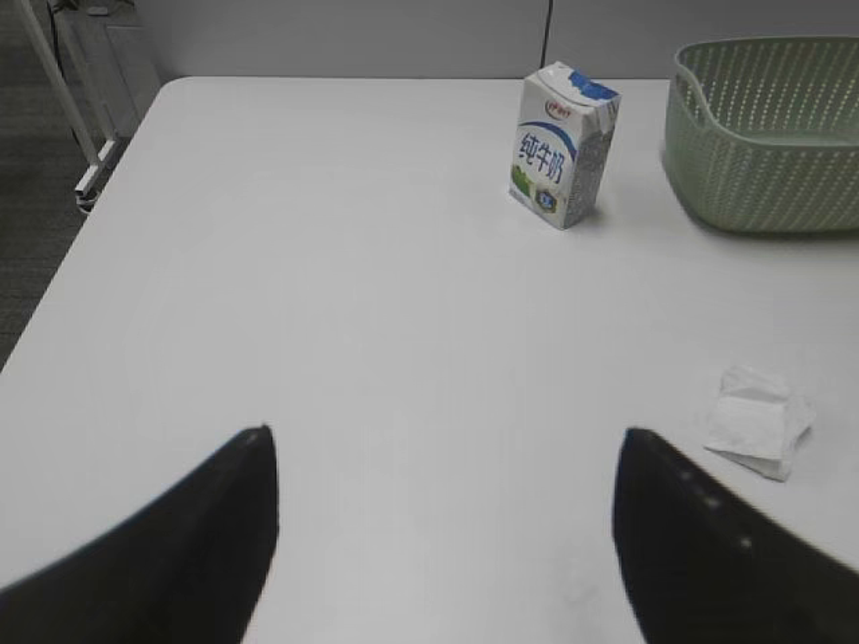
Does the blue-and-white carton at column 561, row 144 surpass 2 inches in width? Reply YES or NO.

YES

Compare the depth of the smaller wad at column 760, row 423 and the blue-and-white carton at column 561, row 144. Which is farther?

Farther: the blue-and-white carton

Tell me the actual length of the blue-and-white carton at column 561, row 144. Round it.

Looks like 11 centimeters.

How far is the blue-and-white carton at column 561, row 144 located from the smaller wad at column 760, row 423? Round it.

The distance is about 23 centimeters.

